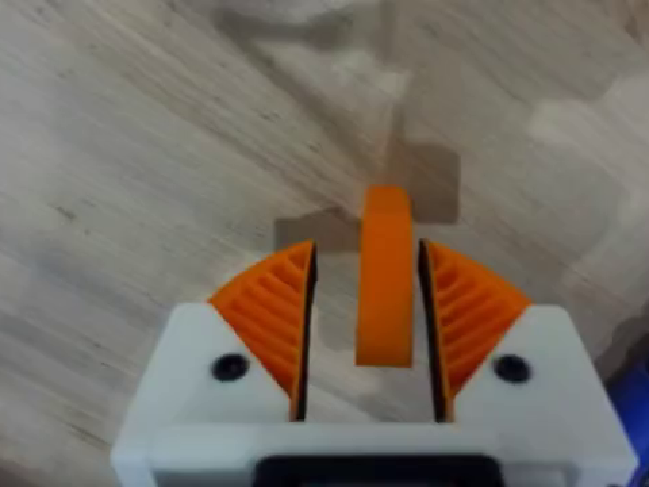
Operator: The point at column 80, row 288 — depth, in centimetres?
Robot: 26.9 cm.
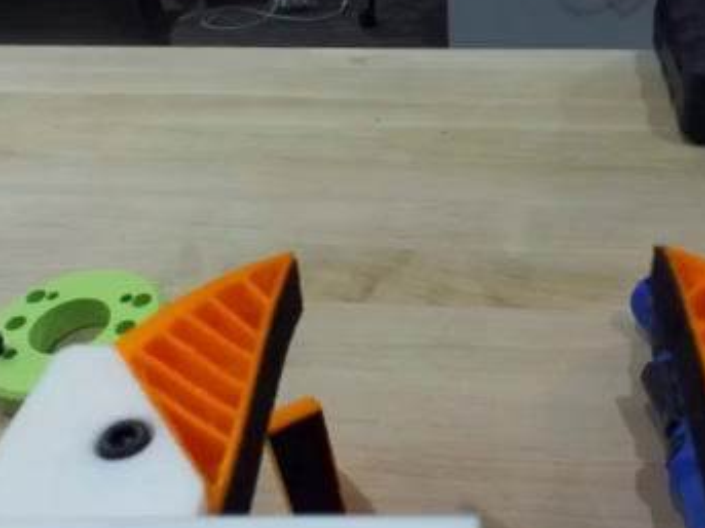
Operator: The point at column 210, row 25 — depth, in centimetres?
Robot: 290.6 cm.
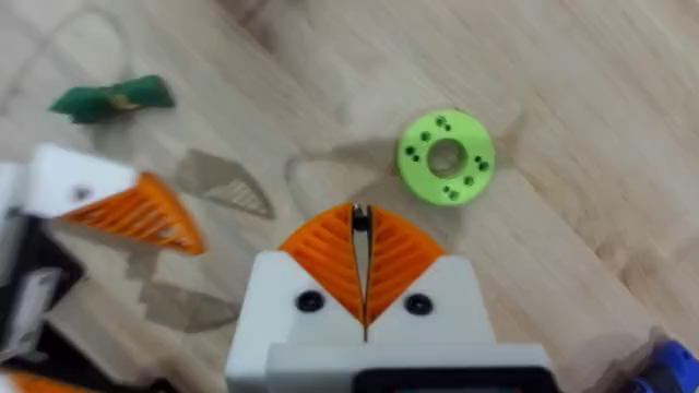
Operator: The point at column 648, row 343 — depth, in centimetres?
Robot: 40.9 cm.
